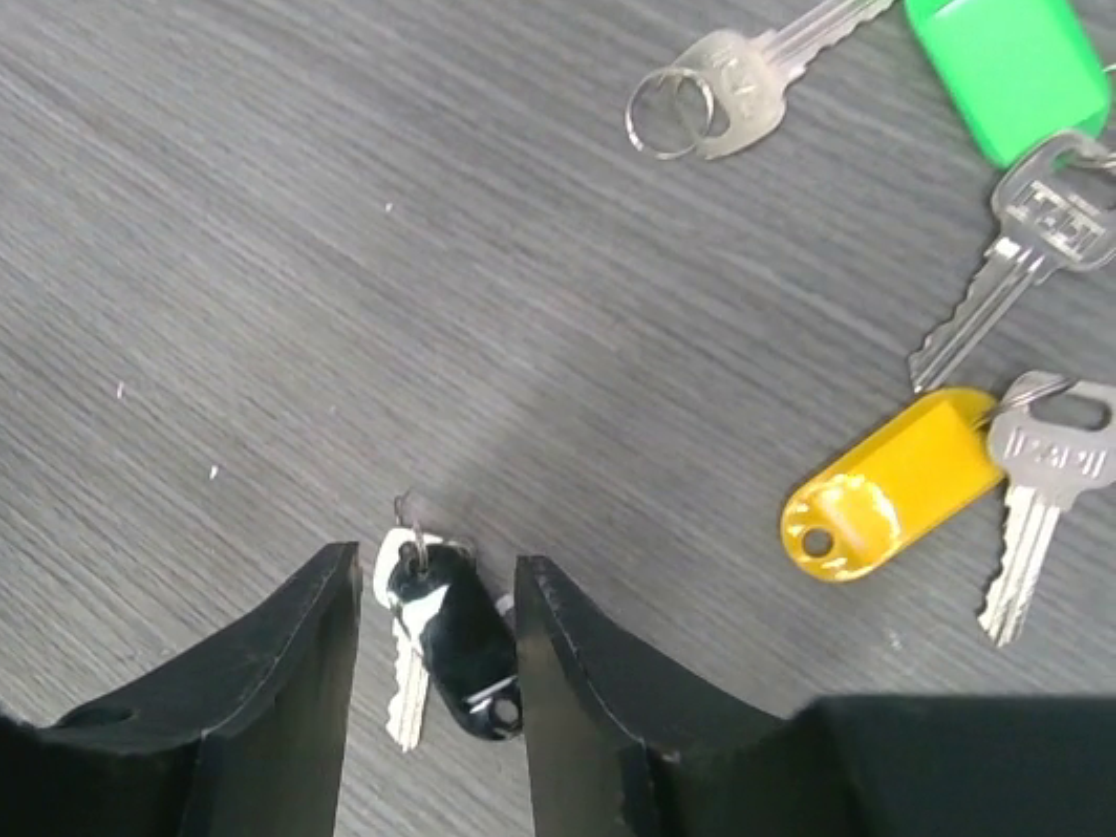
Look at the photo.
Question: Of the orange-tagged key at (921, 468) and the plain silver key at (749, 74), how many sit further right in the photo than the plain silver key at (749, 74): none or one?
Answer: One

Question: If my eyes are on the orange-tagged key at (921, 468) and I'm where the camera is, should I glance right or left to spot the plain silver key at (749, 74)?
Answer: Left

